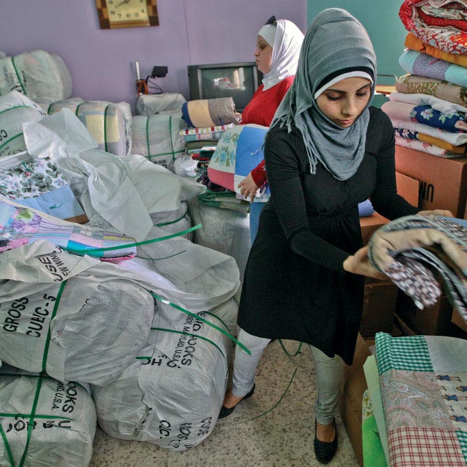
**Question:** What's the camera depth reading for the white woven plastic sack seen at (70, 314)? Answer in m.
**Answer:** About 1.67 m

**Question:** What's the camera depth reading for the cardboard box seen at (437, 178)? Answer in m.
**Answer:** About 1.89 m

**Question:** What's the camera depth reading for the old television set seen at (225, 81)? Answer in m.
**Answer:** About 3.64 m

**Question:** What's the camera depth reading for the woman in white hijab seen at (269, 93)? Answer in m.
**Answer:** About 2.25 m

